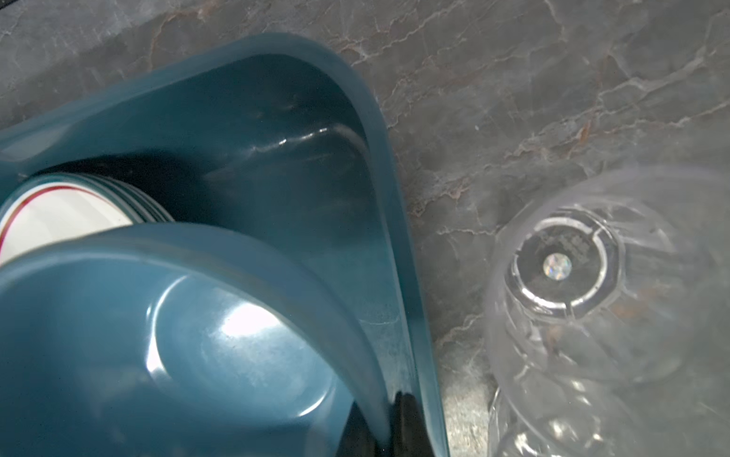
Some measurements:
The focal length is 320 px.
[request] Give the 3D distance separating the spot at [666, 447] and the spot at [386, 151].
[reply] Somewhere around 0.208 m.
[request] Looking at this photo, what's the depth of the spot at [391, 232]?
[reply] That's 0.116 m.
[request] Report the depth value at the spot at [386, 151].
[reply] About 0.115 m from the camera.
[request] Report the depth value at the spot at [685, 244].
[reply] 0.148 m or so.
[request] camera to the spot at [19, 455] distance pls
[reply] 0.102 m or so.
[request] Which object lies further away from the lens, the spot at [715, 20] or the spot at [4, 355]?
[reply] The spot at [715, 20] is further away.
